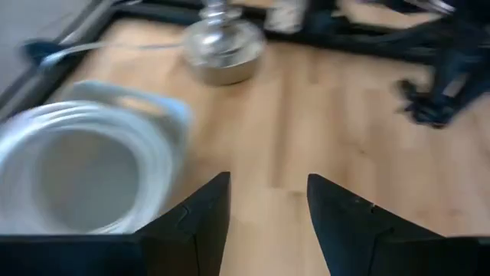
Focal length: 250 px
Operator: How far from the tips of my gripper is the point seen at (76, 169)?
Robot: roughly 26.3 centimeters
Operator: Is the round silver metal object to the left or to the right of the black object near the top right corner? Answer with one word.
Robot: Left
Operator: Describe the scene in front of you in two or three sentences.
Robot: The view is blurry and shows a light brown wooden surface, with two dark gripper fingers at the bottom. A pale round container is on the left, and a shiny round metal object sits near the top. Dark, bar-like shapes run along the top, and there is another black object at the upper right.
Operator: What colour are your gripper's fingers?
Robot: Black
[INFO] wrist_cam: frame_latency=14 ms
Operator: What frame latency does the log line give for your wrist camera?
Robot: The log line gives a frame latency of 14 ms.
